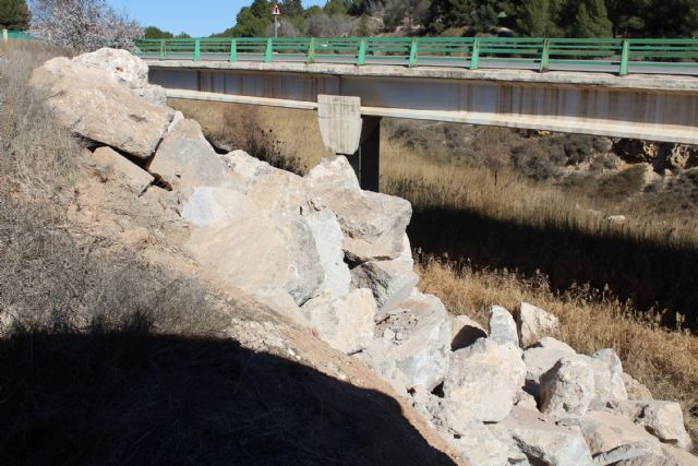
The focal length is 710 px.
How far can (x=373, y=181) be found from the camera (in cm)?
1858

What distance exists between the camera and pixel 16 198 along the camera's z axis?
6477 mm

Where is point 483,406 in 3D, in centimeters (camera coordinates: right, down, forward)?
(128, 165, 675)

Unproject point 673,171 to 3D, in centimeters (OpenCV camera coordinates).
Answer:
(1111, -209, 2430)

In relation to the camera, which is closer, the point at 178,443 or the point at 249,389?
the point at 178,443

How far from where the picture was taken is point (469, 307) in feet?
40.2

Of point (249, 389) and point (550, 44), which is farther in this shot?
point (550, 44)

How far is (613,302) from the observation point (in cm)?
1264

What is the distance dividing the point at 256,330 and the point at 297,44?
14025 mm

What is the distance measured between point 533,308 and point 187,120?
5978 mm

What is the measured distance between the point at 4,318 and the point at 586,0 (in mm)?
34320

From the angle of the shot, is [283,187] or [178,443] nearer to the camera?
[178,443]

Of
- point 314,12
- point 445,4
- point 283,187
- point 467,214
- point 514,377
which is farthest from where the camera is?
point 314,12

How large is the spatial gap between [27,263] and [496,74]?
10.7 m

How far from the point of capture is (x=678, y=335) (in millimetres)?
11156

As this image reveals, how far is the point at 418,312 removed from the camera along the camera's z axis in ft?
28.5

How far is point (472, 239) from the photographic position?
650 inches

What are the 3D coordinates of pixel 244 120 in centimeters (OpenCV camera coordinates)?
(-411, -443, 2797)

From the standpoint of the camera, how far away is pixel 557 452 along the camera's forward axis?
6.23 meters

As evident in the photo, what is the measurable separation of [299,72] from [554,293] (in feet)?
27.6

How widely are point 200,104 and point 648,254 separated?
20542 mm

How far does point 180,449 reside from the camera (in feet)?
12.8

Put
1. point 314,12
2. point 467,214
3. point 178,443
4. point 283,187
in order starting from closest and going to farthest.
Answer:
point 178,443 < point 283,187 < point 467,214 < point 314,12
